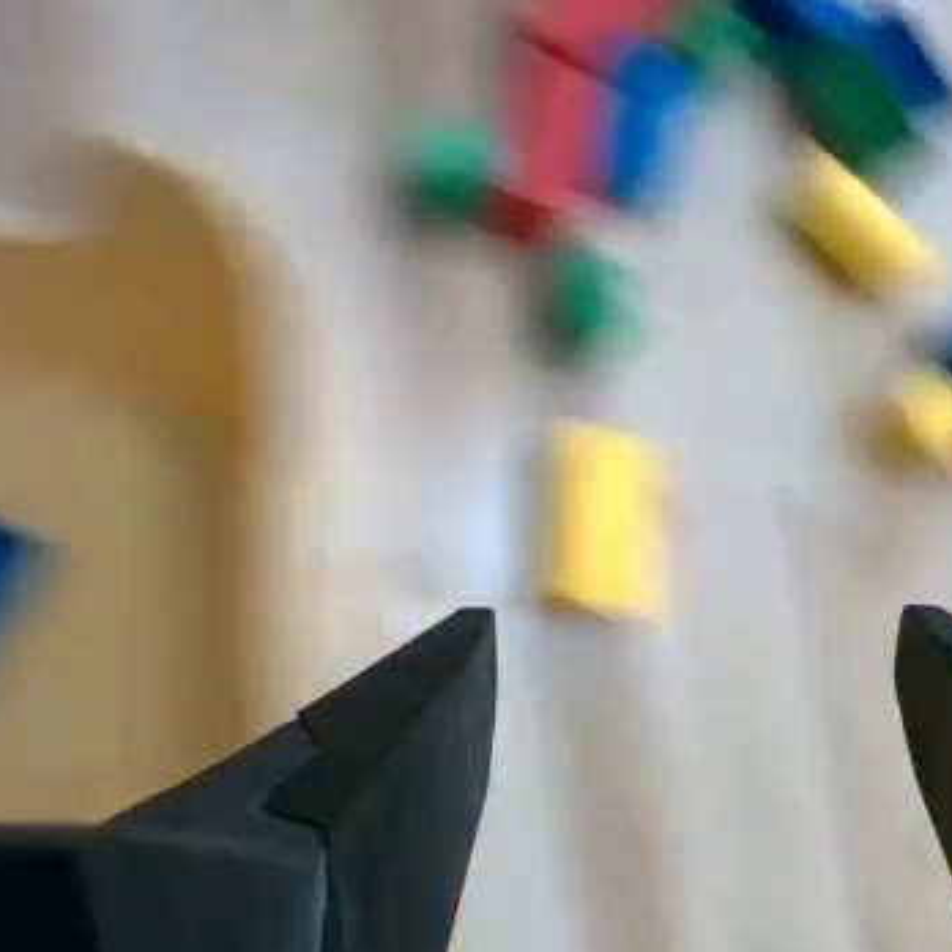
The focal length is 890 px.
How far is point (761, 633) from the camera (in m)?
0.341
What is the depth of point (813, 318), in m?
0.376
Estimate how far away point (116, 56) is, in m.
0.303
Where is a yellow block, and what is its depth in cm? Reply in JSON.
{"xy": [605, 463], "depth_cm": 29.9}
